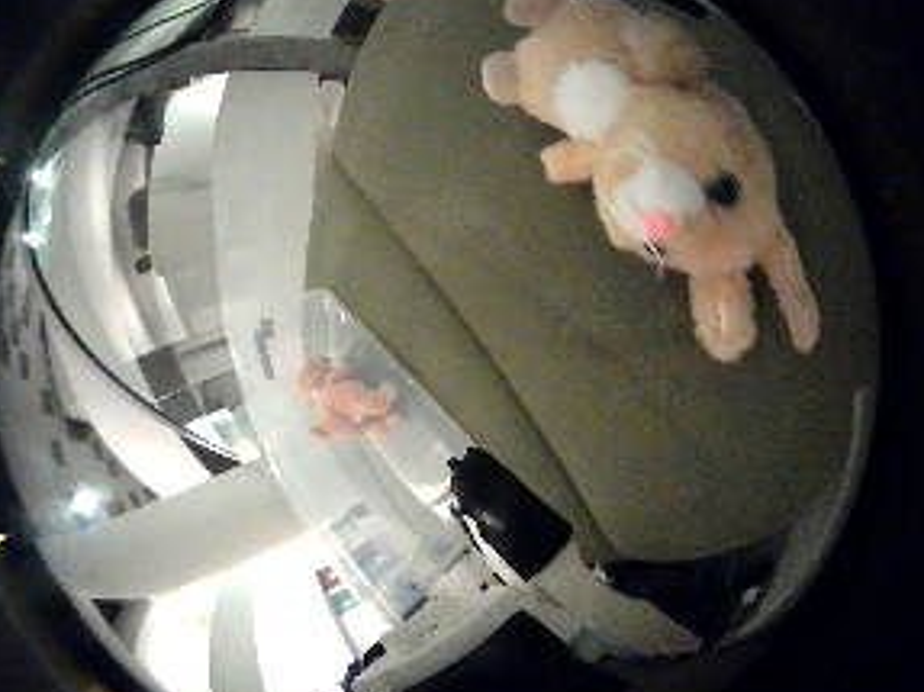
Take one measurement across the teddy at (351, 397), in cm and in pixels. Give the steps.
True size: about 9.2 cm
Edge pixels: (304, 397), (394, 397)
Apparent size = 394 - 304 = 90 px
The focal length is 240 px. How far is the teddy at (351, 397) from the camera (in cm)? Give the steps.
Distance = focal length * true size / apparent size = 240 * 9.2 / 90 = 24.5 cm
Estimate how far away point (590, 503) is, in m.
0.175
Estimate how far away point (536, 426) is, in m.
0.200
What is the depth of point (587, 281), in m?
0.134
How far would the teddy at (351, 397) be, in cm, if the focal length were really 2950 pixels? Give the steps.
Distance = focal length * true size / apparent size = 2950 * 9.2 / 90 = 301.6 cm
